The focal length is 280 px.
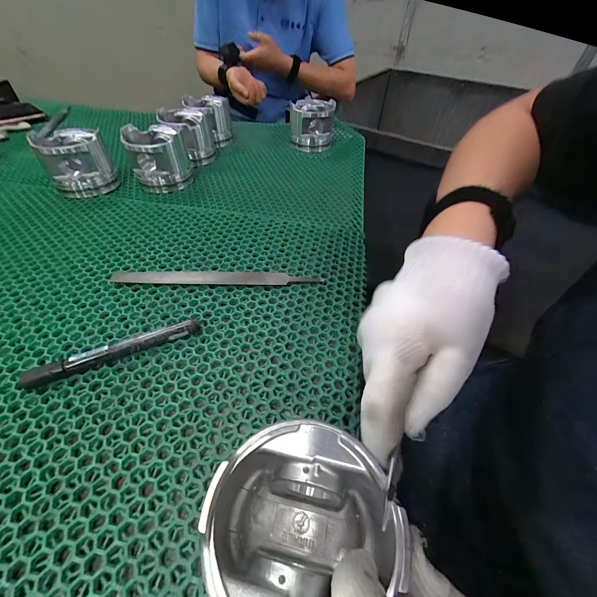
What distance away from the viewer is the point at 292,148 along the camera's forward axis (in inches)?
23.75

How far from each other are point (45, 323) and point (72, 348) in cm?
5.2

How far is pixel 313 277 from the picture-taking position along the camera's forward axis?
1.129ft

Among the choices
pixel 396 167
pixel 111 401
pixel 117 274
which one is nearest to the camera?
pixel 111 401

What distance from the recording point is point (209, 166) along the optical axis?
21.45 inches

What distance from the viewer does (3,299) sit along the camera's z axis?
0.308m

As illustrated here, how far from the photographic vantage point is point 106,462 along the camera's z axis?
21.0 centimetres

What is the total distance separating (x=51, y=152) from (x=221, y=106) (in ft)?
1.024

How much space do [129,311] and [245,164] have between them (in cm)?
38.4

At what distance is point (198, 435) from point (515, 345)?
1.021 ft

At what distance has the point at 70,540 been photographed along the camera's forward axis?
0.181 metres

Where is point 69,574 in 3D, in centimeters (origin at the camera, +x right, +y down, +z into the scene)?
(-13.8, 16.6, 17.1)

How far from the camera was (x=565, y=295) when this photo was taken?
0.265 metres

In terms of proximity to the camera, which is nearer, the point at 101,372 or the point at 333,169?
the point at 101,372

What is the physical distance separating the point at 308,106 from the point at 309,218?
12.67 inches

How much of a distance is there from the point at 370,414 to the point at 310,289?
0.195 m

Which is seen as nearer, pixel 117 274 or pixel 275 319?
pixel 275 319

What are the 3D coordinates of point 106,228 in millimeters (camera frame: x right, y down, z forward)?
(-271, -98, 400)

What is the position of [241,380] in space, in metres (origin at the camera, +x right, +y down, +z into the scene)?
(-0.051, 0.074, 0.258)

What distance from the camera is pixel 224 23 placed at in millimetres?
747

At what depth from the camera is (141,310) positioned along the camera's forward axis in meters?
0.305

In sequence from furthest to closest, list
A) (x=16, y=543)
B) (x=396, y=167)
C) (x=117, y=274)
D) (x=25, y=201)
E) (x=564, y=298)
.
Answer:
(x=396, y=167), (x=25, y=201), (x=117, y=274), (x=564, y=298), (x=16, y=543)

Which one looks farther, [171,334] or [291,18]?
[291,18]
